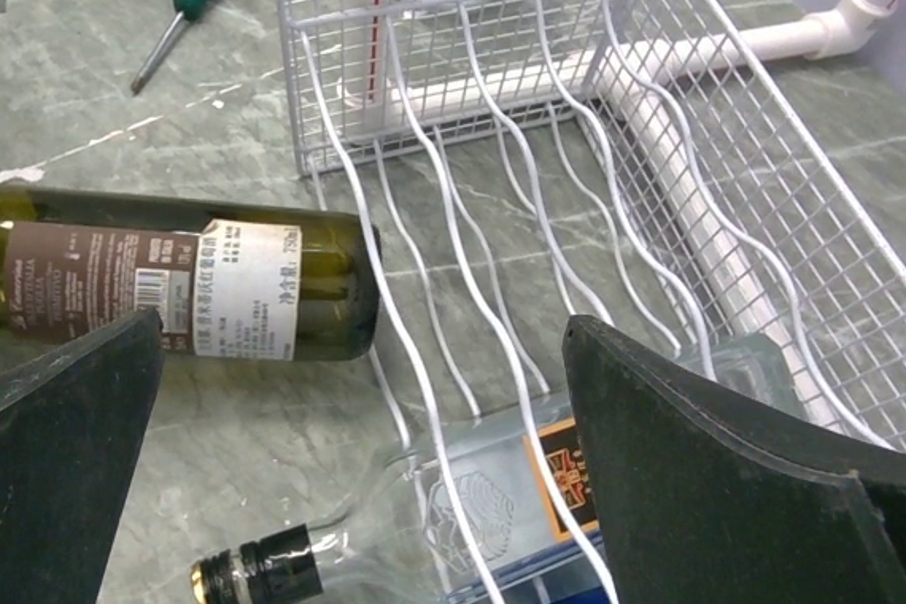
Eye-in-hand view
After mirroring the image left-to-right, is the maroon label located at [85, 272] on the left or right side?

right

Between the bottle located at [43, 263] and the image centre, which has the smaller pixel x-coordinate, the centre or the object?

the object

